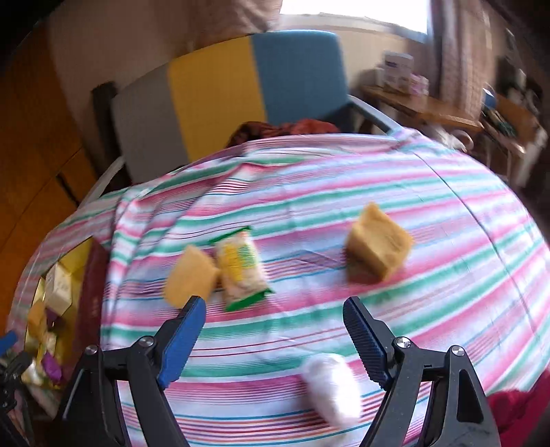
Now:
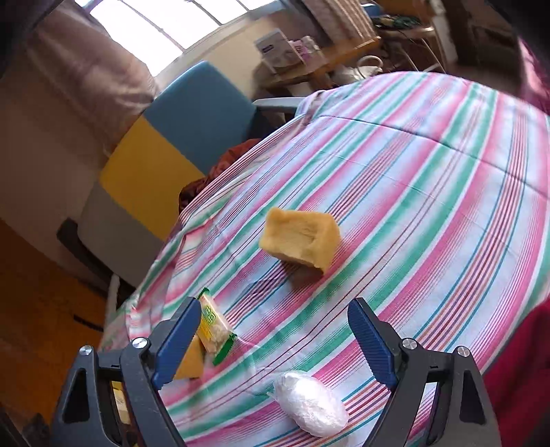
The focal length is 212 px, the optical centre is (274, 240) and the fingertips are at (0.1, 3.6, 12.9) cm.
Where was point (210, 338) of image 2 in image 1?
[238, 281]
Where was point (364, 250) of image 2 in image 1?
[419, 283]
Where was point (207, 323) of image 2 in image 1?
[240, 264]
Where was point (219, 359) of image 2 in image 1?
[236, 307]
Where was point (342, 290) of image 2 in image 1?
[391, 303]
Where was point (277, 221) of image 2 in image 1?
[372, 216]
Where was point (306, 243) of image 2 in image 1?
[389, 249]
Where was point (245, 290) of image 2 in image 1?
[295, 253]
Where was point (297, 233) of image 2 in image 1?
[384, 236]
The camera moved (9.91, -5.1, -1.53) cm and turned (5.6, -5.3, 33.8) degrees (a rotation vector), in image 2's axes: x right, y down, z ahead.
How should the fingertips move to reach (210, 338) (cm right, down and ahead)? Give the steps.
In image 1: (238, 281)
Lens distortion: too large to triangulate
Depth ≈ 23.8 cm
Right of the camera ≈ -8.0 cm
Down from the camera ≈ 12.3 cm
Offset = (right, down, depth) - fingertips = (-8.0, 12.3, 23.8) - (0.1, 3.6, 12.9) = (-8.1, 8.7, 10.9) cm
Is that point where the fingertips would close? no
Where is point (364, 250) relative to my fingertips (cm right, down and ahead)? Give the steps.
In image 1: (419, 283)
Lens distortion: too large to triangulate
Depth ≈ 20.5 cm
Right of the camera ≈ 9.4 cm
Down from the camera ≈ 1.0 cm
Offset = (right, down, depth) - fingertips = (9.4, 1.0, 20.5) - (0.1, 3.6, 12.9) = (9.3, -2.6, 7.6) cm
Is that point where the fingertips would close? no
